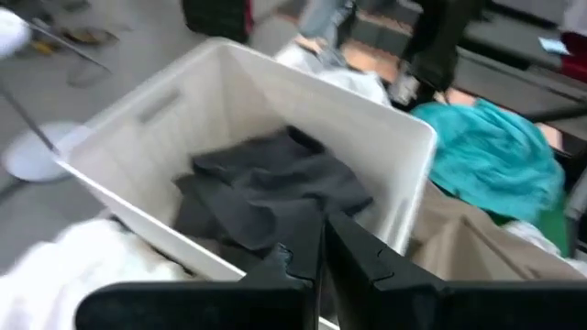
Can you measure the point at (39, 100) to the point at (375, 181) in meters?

2.18 metres.

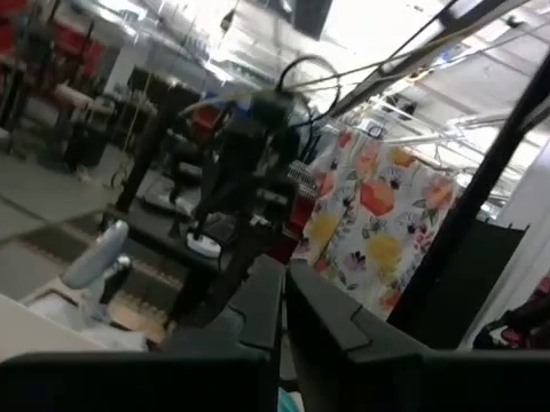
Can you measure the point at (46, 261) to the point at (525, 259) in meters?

4.11 metres.

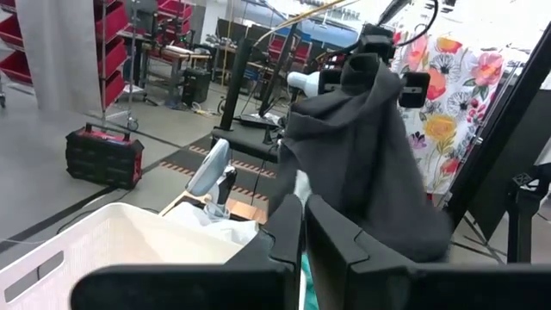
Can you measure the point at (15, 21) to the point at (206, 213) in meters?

3.40 metres.

